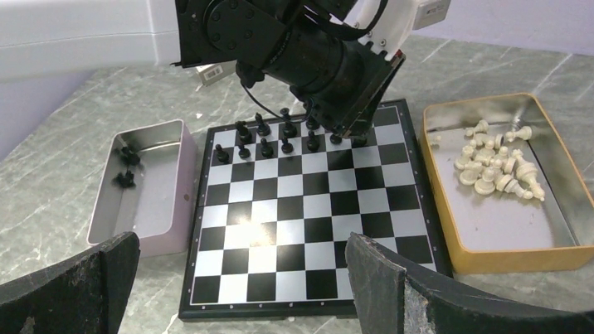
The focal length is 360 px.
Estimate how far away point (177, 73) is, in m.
0.679
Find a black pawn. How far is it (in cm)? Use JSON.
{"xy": [223, 157], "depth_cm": 49.9}
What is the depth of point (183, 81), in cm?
65.7
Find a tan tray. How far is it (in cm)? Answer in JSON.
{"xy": [511, 234], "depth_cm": 36.3}
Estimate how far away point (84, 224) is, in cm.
52.5
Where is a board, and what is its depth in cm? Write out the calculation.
Location: (284, 205)
Edges: (191, 234), (432, 199)
Span in pixels = √((432 - 191)² + (234 - 199)²) = 244 px
Actual span ≈ 28.0 cm
Depth = focal length · actual span / span in pixels = 360 · 28.0 / 244 = 41.3 cm
